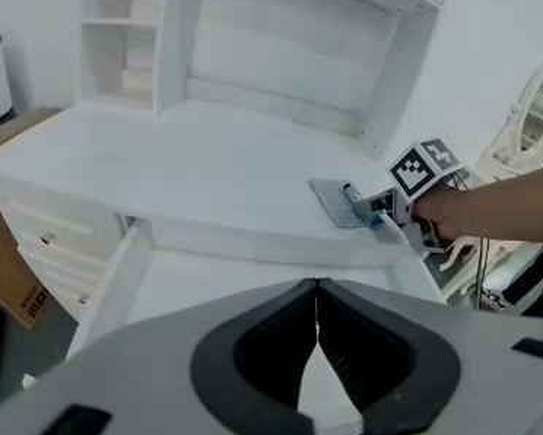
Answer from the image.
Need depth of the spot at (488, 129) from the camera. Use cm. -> 76.4 cm
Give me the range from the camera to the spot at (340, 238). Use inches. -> 14.0 in
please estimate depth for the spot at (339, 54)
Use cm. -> 61.5 cm
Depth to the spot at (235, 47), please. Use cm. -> 62.5 cm
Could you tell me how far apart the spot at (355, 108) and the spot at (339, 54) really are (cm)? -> 22.1 cm
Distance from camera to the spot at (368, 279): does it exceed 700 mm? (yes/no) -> no
